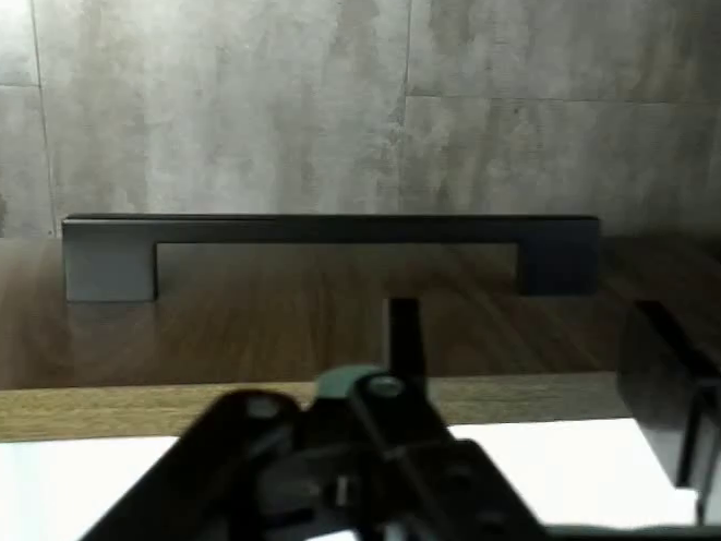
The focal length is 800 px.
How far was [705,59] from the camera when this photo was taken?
1176mm

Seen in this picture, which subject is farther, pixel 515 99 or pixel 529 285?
pixel 515 99

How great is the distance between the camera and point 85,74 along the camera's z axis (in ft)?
3.643

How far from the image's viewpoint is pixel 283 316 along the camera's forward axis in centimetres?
32.8

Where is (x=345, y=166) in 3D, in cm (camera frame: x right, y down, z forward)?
(-2.3, -15.5, 119.0)

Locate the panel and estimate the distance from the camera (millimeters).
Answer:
(285, 340), 307 millimeters

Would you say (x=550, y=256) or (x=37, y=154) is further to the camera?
(x=37, y=154)

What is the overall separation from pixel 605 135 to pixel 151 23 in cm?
67.8

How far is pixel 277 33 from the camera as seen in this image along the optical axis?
1.116 m

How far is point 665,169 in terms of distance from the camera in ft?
4.028

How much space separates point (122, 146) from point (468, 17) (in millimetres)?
525

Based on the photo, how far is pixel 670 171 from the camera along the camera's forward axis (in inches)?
48.37

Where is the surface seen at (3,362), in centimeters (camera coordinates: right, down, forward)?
(-12.6, 3.3, 28.5)

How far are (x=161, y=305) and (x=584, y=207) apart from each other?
3.306 ft

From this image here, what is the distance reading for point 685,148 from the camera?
1.219 m

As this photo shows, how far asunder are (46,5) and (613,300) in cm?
97.0

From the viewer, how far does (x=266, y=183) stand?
3.903ft

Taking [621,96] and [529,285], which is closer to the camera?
[529,285]
